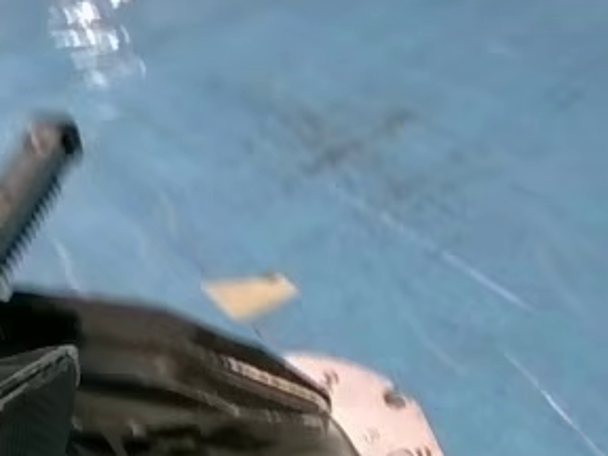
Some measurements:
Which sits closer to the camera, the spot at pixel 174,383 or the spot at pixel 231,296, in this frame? spot at pixel 174,383
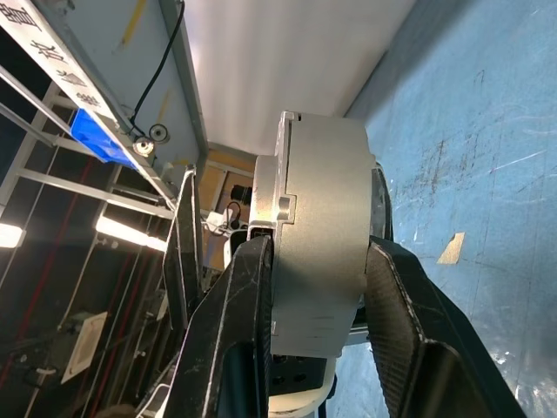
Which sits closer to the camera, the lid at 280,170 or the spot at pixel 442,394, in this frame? spot at pixel 442,394
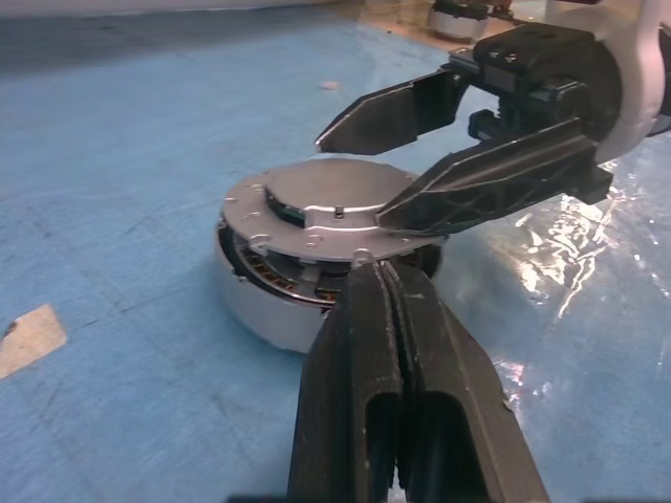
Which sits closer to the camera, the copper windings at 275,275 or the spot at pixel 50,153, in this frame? copper windings at 275,275
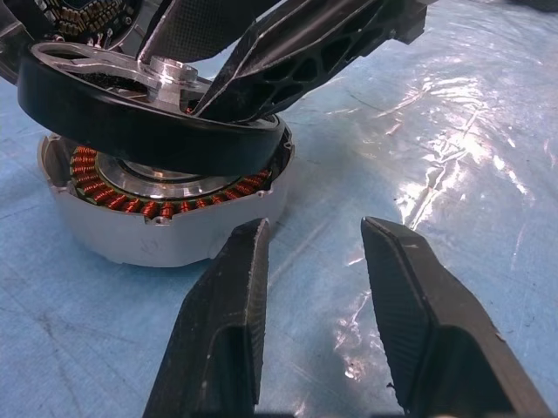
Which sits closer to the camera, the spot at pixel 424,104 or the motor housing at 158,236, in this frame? motor housing at 158,236
